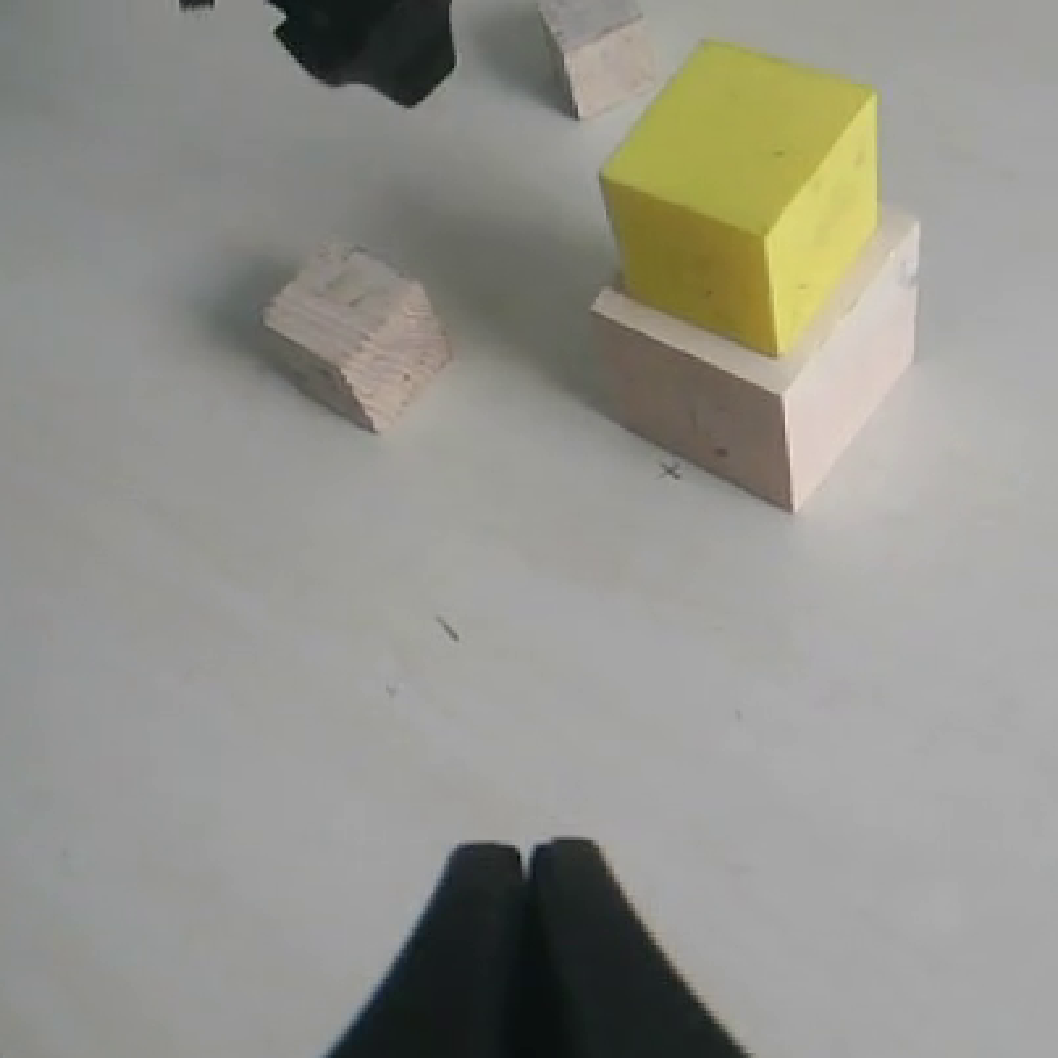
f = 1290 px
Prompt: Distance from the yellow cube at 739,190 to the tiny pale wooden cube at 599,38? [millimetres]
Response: 227 millimetres

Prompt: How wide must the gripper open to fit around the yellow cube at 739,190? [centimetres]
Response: 8.7 centimetres

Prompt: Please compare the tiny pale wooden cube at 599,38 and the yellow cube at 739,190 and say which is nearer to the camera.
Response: the yellow cube

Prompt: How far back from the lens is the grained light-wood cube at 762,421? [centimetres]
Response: 43.7 centimetres

